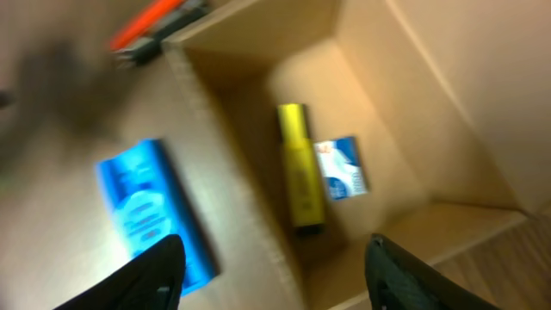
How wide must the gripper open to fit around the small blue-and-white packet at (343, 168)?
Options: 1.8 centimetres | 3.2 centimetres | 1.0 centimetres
3.2 centimetres
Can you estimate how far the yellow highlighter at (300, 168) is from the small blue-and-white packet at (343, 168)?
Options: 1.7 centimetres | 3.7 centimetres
3.7 centimetres
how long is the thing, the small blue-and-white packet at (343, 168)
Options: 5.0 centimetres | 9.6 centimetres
5.0 centimetres
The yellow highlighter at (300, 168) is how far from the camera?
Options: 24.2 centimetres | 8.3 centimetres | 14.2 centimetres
24.2 centimetres
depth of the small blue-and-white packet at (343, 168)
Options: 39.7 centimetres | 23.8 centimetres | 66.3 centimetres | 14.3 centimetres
23.8 centimetres
